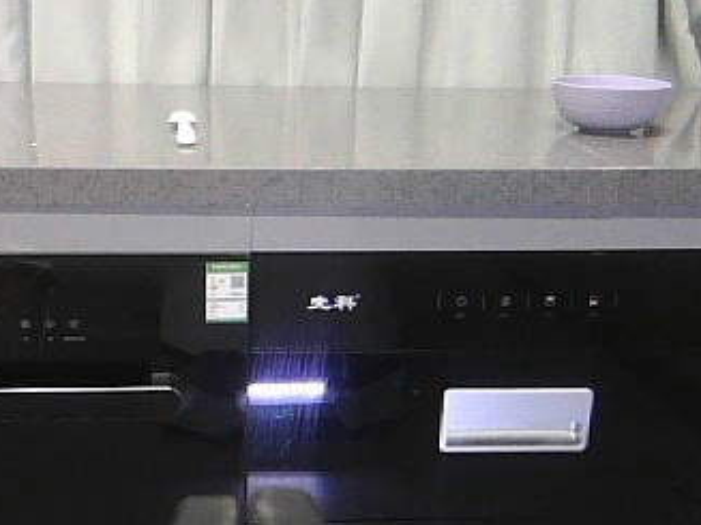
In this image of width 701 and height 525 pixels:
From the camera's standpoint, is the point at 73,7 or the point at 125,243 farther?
the point at 73,7

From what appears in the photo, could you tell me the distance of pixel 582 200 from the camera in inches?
42.95

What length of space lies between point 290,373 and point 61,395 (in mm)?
237

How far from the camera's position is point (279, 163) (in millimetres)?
1055

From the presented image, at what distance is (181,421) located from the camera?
110.2 cm

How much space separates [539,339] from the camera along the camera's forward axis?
1.147 m

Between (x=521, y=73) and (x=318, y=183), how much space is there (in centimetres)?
75.2

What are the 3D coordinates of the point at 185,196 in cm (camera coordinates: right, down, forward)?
(-16.0, -6.4, 102.3)

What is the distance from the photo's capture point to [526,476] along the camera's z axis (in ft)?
3.915

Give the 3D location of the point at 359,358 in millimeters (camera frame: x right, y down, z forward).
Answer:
(9, 102, 1118)

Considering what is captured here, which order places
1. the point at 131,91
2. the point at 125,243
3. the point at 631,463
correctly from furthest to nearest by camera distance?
the point at 131,91
the point at 631,463
the point at 125,243

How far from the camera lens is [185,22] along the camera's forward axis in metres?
1.596

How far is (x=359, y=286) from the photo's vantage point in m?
1.095

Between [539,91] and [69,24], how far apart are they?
2.320 feet

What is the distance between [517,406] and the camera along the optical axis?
1.165m

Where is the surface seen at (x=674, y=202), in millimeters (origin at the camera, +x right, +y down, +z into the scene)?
(319, -59, 1110)

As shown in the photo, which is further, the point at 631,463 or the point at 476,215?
the point at 631,463

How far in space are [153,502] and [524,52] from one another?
0.941m

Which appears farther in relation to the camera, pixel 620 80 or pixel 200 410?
pixel 620 80

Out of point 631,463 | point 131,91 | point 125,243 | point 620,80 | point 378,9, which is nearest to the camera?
point 125,243

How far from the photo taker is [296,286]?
108.3cm

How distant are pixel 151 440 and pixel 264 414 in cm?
12.3

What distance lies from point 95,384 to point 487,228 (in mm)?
427
